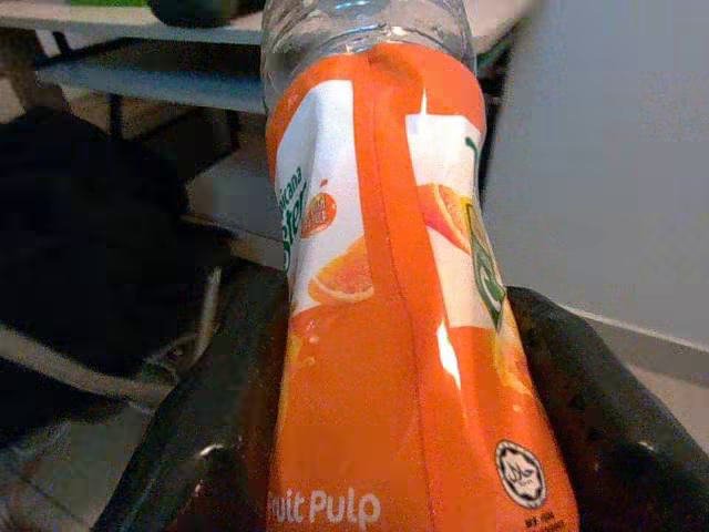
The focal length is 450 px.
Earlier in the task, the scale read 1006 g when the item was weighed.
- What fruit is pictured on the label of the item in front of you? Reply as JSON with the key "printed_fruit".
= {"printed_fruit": "orange slices"}
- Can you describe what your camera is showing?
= A clear plastic bottle with a bright label is held between two dark gripper fingers, with a table or desk and a pale grey surface behind it.
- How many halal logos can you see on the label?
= One
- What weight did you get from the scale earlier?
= The scale read 1006 g.
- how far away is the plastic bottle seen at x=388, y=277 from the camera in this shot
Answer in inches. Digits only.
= 2.8
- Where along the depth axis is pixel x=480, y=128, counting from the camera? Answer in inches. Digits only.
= 3.8
